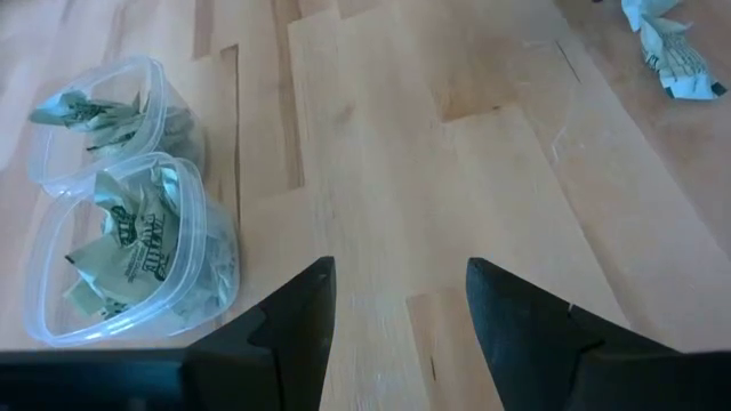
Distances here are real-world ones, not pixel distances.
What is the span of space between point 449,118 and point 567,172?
70 millimetres

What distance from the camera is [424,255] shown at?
183 mm

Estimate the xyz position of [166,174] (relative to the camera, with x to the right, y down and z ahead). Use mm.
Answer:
(-96, -17, 175)

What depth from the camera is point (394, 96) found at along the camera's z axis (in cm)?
23.2

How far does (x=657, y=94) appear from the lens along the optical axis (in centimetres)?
18.6

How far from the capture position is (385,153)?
21.5cm

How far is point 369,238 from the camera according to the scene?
195 millimetres

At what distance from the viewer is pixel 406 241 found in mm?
189

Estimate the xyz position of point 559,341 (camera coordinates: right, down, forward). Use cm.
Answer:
(3.3, 2.3, 6.3)

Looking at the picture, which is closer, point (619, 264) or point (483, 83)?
point (619, 264)

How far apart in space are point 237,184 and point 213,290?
0.240 feet

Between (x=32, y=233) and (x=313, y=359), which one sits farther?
(x=32, y=233)

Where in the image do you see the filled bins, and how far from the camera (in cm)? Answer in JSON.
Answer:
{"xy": [120, 247], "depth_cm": 16.7}

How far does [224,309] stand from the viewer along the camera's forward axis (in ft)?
0.64

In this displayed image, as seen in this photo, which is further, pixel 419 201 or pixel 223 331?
pixel 419 201

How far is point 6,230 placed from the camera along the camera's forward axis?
0.903 ft

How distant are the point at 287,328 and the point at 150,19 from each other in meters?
0.40

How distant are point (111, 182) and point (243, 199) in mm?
71
